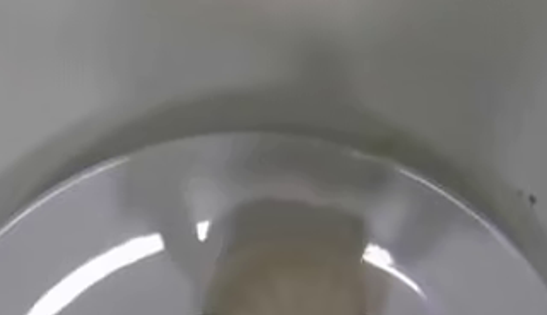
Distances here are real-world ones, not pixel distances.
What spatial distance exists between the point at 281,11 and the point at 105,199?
115 mm

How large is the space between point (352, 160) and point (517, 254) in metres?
0.085

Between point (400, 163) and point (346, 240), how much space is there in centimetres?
4.7

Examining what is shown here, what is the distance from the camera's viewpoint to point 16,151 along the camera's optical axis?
0.250m

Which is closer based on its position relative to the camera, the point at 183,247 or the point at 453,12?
the point at 183,247

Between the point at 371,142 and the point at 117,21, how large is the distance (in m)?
0.127

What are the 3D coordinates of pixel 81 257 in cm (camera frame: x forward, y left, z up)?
(23.4, 8.1, -4.2)

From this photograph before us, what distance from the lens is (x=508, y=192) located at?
27.0 centimetres

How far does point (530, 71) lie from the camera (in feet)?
0.896

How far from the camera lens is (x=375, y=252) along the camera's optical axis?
252 mm

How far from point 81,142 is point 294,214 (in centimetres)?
10.1

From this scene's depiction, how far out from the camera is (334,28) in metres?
0.266

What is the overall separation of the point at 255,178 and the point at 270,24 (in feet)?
0.238

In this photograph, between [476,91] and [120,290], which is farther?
[476,91]

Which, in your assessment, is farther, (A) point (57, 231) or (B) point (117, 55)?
(B) point (117, 55)

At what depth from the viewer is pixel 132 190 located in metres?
0.231

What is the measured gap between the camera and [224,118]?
25.9 centimetres

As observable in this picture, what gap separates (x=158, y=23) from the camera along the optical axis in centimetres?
25.8

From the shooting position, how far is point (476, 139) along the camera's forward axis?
0.269 m

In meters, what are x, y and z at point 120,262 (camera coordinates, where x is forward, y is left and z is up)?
(0.239, 0.066, -0.045)

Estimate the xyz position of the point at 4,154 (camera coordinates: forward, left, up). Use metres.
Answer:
(0.249, 0.120, 0.001)
